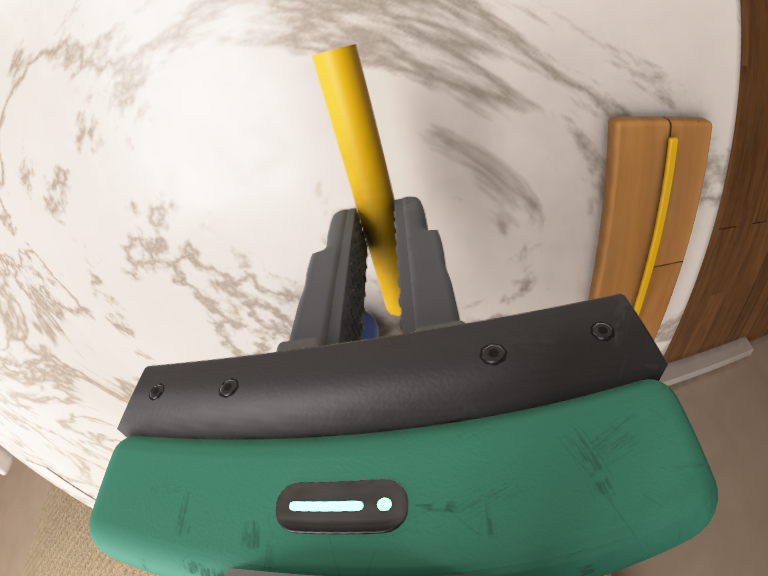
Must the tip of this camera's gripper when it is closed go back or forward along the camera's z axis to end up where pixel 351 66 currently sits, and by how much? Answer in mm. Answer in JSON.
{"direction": "back", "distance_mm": 44}

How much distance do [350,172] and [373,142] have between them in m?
0.015

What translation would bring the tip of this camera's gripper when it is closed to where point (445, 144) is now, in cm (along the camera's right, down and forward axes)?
(3.8, -5.7, 5.1)

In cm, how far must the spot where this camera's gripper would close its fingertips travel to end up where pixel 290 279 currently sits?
13.5

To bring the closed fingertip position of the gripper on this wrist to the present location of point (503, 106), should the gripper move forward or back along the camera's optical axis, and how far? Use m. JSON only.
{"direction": "forward", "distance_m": 0.034}

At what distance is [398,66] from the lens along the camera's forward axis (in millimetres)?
172

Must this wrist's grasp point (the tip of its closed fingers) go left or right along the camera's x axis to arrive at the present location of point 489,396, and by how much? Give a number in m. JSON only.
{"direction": "right", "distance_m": 0.018}

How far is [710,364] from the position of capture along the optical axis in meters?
1.506

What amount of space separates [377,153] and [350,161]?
1.0 centimetres

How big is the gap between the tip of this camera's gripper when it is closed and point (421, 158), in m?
0.079

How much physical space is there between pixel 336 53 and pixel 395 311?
4.56 inches

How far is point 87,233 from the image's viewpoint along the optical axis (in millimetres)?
234

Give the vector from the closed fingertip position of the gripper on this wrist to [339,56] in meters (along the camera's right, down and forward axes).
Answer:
(-0.013, -0.049, -0.047)

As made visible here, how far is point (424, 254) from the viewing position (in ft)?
0.354

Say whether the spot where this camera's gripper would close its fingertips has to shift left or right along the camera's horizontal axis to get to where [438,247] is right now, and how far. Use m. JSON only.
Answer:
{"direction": "right", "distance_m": 0.018}

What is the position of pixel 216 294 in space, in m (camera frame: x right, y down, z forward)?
(-0.136, 0.005, 0.275)

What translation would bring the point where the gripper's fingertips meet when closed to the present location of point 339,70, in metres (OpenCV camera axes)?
(-0.013, -0.045, -0.044)

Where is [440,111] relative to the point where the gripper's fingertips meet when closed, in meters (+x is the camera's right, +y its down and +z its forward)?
(0.033, -0.073, 0.038)

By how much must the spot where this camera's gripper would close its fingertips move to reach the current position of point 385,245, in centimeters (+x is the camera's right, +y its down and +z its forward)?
(0.2, 0.9, 0.0)

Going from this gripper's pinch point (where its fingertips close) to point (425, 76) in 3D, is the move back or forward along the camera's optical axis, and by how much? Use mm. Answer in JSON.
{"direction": "forward", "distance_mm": 25}
